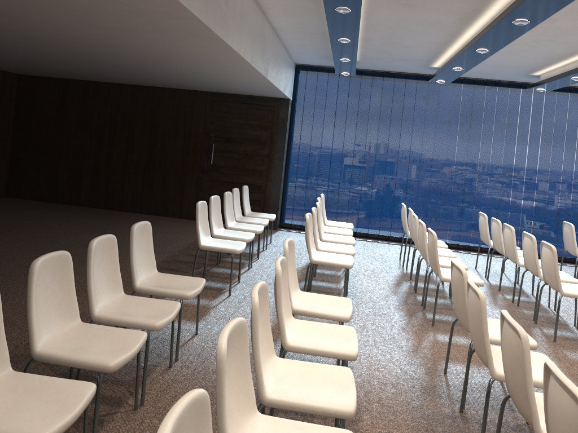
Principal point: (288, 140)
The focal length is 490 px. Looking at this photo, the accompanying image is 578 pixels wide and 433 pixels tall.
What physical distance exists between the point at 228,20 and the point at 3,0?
5.74 ft

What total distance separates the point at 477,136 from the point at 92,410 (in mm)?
7850

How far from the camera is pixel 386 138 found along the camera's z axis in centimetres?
921

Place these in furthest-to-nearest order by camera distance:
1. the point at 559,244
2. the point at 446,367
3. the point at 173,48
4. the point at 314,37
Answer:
the point at 559,244 > the point at 314,37 > the point at 173,48 > the point at 446,367

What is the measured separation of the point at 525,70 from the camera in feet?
25.7

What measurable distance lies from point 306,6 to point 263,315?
378 centimetres

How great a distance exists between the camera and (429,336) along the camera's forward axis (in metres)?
4.51

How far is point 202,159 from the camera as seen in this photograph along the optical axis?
936 centimetres

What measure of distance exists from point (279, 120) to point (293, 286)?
5620 millimetres

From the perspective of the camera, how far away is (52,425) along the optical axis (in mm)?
1858

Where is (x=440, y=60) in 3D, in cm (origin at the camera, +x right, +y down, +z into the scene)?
(235, -124, 767)

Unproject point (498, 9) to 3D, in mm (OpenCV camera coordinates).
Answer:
(2069, -1296, 4894)

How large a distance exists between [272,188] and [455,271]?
232 inches

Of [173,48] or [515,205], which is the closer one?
[173,48]

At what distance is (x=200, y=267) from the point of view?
6.06 meters

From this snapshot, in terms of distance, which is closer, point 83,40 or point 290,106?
point 83,40

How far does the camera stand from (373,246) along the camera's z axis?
8.61 m

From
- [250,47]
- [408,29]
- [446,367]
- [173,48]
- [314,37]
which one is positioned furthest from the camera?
[314,37]

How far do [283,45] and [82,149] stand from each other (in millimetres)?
4690

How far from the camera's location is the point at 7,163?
9739mm

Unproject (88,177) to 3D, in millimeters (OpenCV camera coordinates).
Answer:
(-3890, 722, 9616)

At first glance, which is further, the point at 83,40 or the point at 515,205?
the point at 515,205

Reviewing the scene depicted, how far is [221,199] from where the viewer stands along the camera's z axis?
935cm
